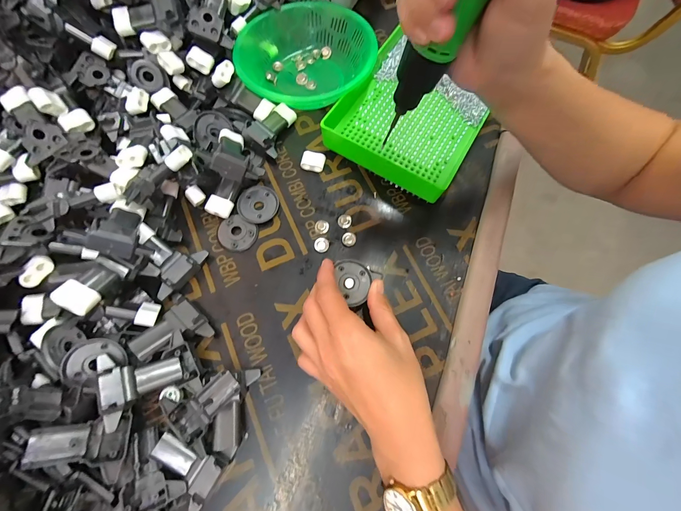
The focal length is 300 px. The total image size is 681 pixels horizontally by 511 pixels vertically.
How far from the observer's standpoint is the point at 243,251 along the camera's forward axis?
0.309 meters

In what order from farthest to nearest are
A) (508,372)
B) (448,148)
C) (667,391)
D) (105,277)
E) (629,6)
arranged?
1. (629,6)
2. (448,148)
3. (508,372)
4. (105,277)
5. (667,391)

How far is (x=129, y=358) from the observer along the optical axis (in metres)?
0.252

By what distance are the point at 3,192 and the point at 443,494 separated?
0.466m

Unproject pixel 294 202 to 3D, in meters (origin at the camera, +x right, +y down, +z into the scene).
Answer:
(-0.051, -0.058, 0.328)

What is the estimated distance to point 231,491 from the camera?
0.794 feet

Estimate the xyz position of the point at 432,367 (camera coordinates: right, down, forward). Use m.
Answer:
(0.086, 0.104, 0.278)

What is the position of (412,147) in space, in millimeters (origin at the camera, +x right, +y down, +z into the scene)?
(83, -124, 342)

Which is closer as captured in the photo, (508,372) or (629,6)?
(508,372)

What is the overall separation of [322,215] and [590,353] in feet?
0.828

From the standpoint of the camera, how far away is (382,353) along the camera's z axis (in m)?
0.213

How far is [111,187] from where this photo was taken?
26.4 cm

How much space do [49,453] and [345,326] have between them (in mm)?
232

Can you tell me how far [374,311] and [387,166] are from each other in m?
0.150

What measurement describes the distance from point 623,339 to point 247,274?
299 mm

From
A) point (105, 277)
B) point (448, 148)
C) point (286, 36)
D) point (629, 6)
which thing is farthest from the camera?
point (629, 6)

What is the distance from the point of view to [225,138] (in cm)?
31.3

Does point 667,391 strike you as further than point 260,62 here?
No

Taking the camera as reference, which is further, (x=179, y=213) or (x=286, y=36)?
(x=286, y=36)

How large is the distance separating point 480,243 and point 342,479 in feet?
0.842

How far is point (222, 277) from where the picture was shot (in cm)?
29.9

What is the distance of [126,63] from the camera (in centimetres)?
33.4

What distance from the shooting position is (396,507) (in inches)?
7.67
